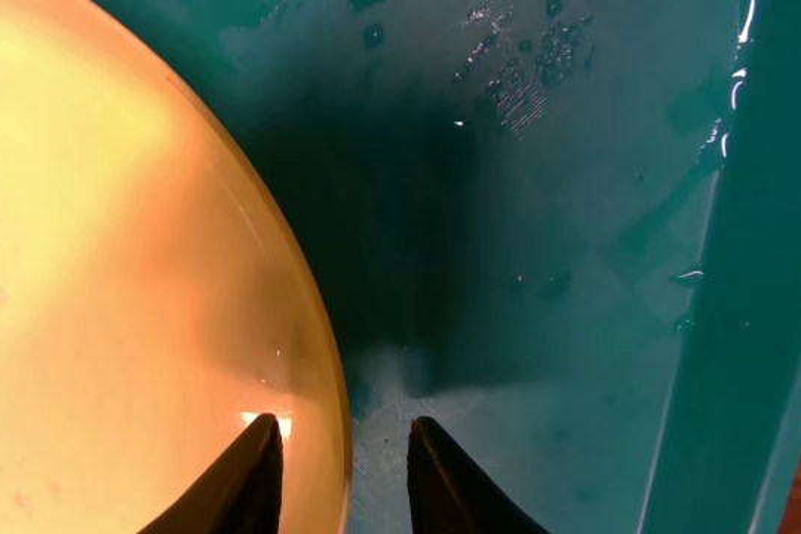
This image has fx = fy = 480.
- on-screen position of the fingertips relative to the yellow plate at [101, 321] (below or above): below
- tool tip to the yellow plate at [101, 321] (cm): 6.0
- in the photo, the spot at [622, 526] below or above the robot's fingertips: below
